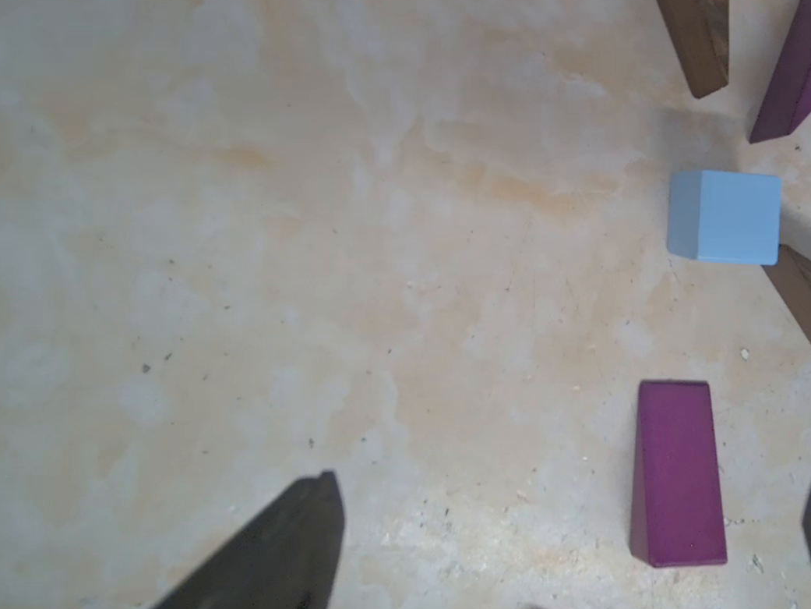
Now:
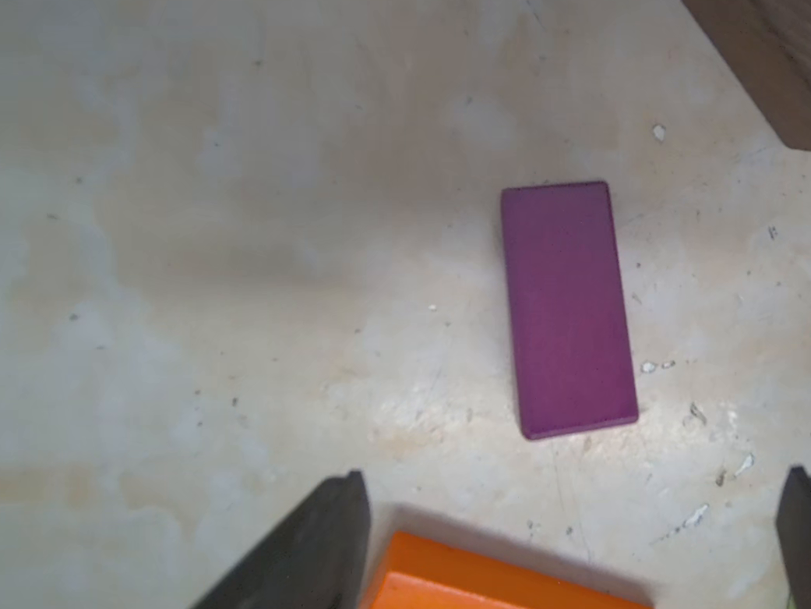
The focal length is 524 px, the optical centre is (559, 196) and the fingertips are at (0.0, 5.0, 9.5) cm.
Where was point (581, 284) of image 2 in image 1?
[689, 455]
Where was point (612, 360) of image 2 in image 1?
[707, 512]
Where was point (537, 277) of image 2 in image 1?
[659, 444]
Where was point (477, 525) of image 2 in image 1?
out of view
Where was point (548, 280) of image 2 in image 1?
[668, 449]
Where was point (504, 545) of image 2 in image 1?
out of view
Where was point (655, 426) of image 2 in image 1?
[727, 569]
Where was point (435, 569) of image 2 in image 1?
out of view
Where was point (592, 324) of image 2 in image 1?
[696, 485]
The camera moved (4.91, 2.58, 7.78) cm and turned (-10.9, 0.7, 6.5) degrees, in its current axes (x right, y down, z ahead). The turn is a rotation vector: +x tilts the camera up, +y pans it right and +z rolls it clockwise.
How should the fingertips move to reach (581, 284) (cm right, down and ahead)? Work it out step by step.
Same point in image 1: (689, 455)
Lens distortion: small
With the camera's turn undone = (689, 455) rotated by (10.9, -0.7, -6.5) degrees = (695, 326)
Disparity in x = 695 - 581 = 114 px
Pixels from centre = 695 - 559 = 136 px
Depth = (focal length * move right - pixels from centre * move ahead) / disparity = (524 * 4.91 - 136 * 7.78) / 114 = (2572.84 - 1058.08) / 114 = 1514.76 / 114 = 13.3 cm
Right of the camera = (x - centre x) * depth / focal length = (581 - 559) * 13.3 / 524 = 0.6 cm
Down from the camera = (y - centre y) * depth / focal length = (284 - 196) * 13.3 / 524 = 2.2 cm
From the fingertips = (right, down, depth) - fingertips = (0.6, 2.2, 13.3) - (0.0, 5.0, 9.5) = (0.6, -2.8, 3.8) cm
Is that point where the fingertips would close? no
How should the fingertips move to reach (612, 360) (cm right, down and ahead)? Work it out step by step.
Same point in image 1: (707, 512)
Lens distortion: small
With the camera's turn undone = (707, 512) rotated by (10.9, -0.7, -6.5) degrees = (714, 372)
Disparity in x = 714 - 612 = 102 px
Pixels from centre = 714 - 559 = 155 px
Depth = (focal length * move right - pixels from centre * move ahead) / disparity = (524 * 4.91 - 155 * 7.78) / 102 = (2572.84 - 1205.9) / 102 = 1366.94 / 102 = 13.4 cm
Right of the camera: about 1.3 cm
Down from the camera: about 3.9 cm
From the fingertips = (right, down, depth) - fingertips = (1.3, 3.9, 13.4) - (0.0, 5.0, 9.5) = (1.3, -1.1, 3.9) cm
Is that point where the fingertips would close? no
